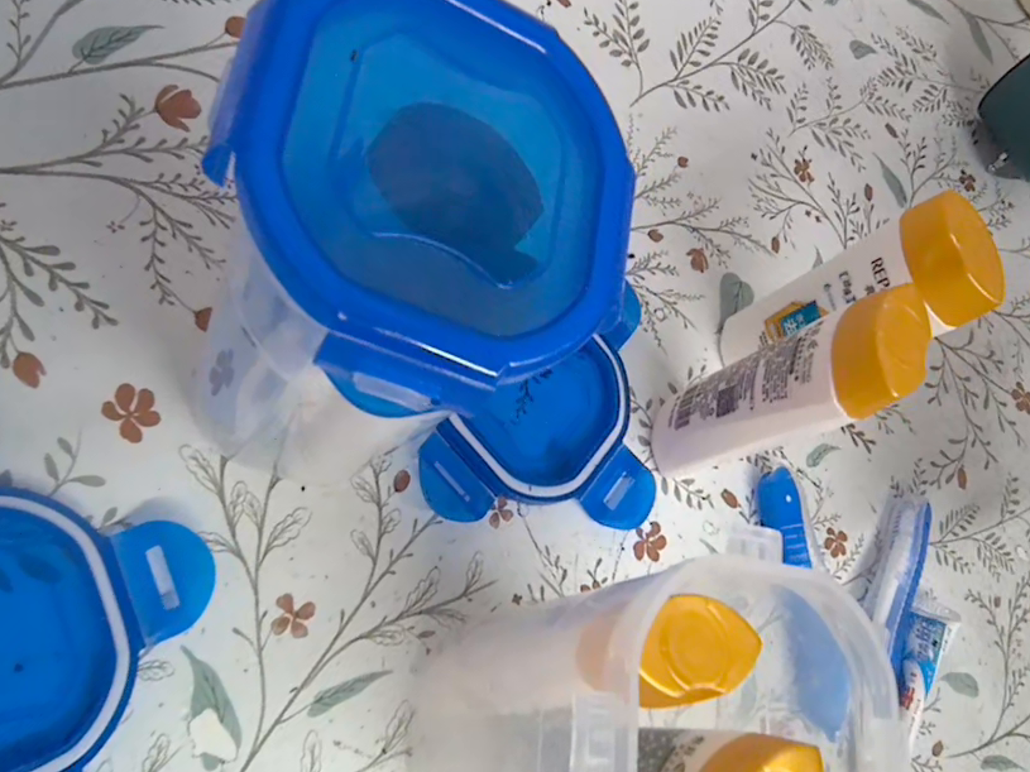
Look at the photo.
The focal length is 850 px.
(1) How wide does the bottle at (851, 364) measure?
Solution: 34mm.
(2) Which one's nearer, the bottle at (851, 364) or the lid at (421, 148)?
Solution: The lid.
